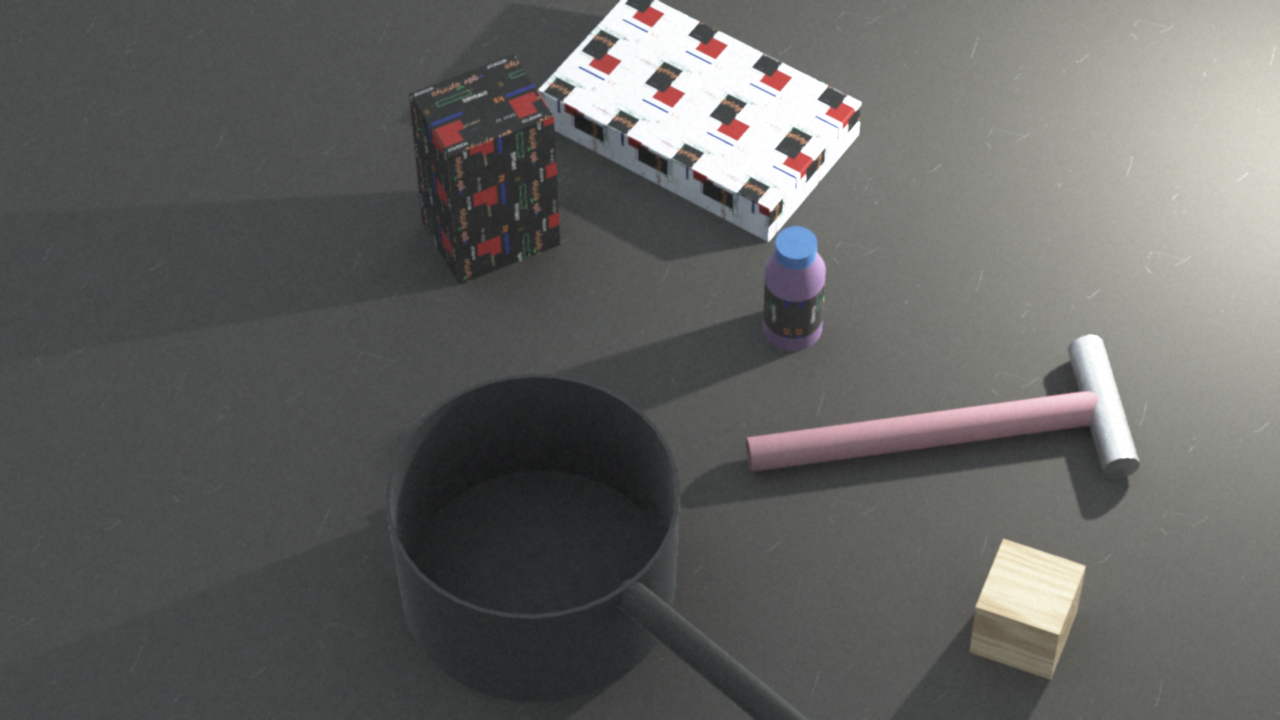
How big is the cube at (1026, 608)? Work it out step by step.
Physical size ≈ 8.2 cm
Edge pixels: (1008, 664), (1045, 553)
Size in the image = √((1045 − 1008)² + (664 − 553)²) = 117 px
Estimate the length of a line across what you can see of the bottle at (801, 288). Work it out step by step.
Physical size ≈ 4.3 cm
Edge pixels: (764, 287), (823, 289)
Size in the image = √((823 − 764)² + (289 − 287)²) = 59 px
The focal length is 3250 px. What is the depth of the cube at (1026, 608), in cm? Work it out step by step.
Depth = focal length × physical size ÷ size in the image = 3250 × 8.2 ÷ 117 = 227.8 cm
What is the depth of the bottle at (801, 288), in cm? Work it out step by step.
Depth = focal length × physical size ÷ size in the image = 3250 × 4.3 ÷ 59 = 236.9 cm
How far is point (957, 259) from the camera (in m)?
2.463
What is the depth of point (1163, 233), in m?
2.476
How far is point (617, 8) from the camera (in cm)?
256.5
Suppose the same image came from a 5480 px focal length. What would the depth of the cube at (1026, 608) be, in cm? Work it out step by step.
Depth = focal length × physical size ÷ size in the image = 5480 × 8.2 ÷ 117 = 384.1 cm
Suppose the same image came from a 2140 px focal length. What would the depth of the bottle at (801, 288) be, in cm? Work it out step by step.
Depth = focal length × physical size ÷ size in the image = 2140 × 4.3 ÷ 59 = 156.0 cm
